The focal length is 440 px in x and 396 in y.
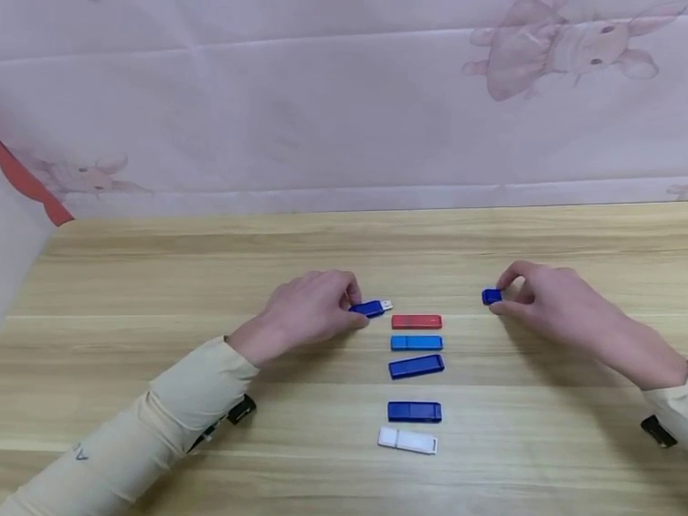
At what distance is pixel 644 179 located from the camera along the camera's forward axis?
0.562 meters

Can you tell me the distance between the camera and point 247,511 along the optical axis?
15.16 inches

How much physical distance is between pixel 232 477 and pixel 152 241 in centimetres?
36.2

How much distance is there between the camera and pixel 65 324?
20.85 inches

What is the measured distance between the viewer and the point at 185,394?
0.339 m

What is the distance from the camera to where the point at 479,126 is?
520mm

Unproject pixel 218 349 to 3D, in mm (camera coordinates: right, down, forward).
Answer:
(-104, 85, 360)

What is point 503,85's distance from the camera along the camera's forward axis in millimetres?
477

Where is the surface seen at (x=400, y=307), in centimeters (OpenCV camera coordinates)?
(6.6, 6.4, 50.7)

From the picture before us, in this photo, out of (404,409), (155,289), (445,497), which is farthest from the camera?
(155,289)

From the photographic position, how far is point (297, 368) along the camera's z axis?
1.537 ft

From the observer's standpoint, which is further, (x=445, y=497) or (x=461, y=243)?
(x=461, y=243)

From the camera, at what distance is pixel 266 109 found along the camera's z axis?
516 millimetres

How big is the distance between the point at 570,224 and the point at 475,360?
257mm

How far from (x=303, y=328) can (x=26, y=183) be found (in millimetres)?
475

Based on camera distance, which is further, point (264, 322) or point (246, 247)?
point (246, 247)

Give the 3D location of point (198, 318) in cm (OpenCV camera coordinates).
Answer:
(-17.7, 8.3, 52.8)

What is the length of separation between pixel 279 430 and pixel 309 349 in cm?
9.8

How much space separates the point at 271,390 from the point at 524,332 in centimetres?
27.2

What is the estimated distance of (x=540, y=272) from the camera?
0.422 metres

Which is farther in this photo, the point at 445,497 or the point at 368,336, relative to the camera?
the point at 368,336

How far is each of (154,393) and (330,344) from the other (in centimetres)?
19.6

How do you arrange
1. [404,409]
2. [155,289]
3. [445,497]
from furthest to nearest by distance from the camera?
[155,289] → [404,409] → [445,497]
